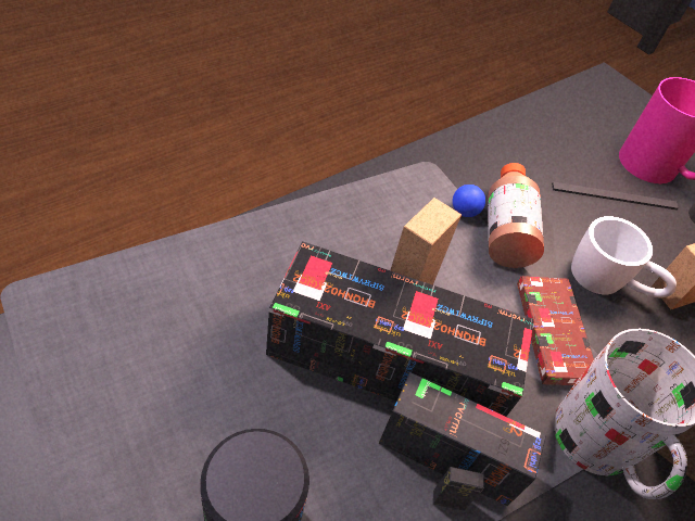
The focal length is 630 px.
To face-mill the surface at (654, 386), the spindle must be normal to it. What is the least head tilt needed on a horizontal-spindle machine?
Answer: 2°.
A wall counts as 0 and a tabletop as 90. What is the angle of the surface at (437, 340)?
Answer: 90°.
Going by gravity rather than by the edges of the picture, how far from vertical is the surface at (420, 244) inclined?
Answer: 1°.
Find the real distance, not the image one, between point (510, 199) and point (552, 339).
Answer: 166mm.
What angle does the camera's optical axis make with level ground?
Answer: 51°.
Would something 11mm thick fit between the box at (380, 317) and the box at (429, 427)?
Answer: No.
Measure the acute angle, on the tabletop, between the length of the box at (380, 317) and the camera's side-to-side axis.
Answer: 18°.
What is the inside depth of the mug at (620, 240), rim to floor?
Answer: 56mm.
